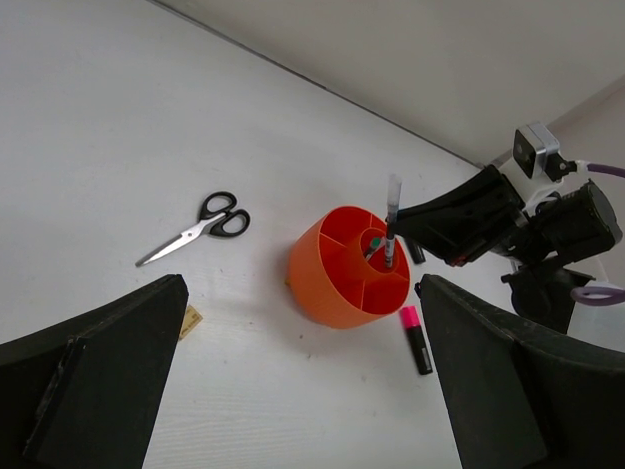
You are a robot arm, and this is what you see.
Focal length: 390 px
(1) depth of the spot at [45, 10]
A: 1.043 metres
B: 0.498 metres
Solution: B: 0.498 metres
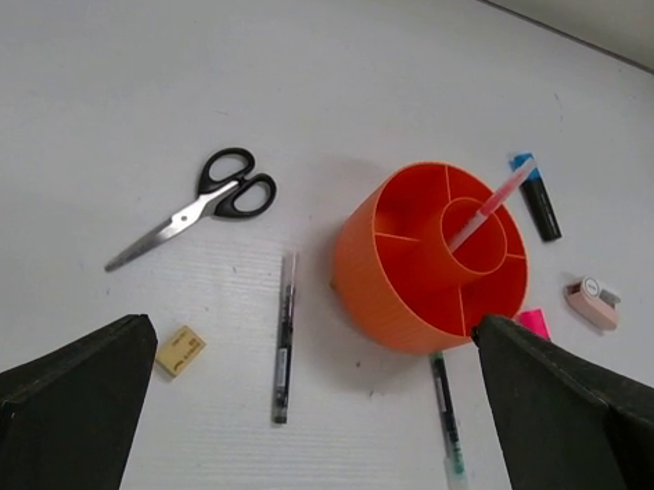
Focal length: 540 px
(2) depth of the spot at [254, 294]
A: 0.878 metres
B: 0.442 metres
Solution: B: 0.442 metres
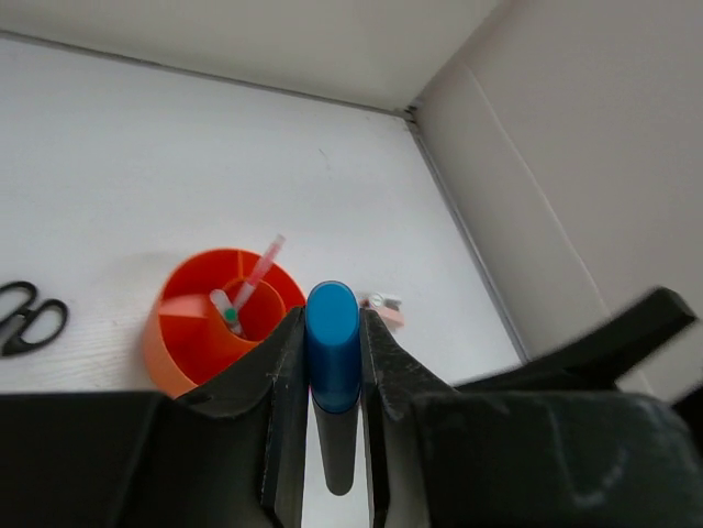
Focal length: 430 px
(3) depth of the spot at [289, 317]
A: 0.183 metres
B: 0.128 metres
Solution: B: 0.128 metres
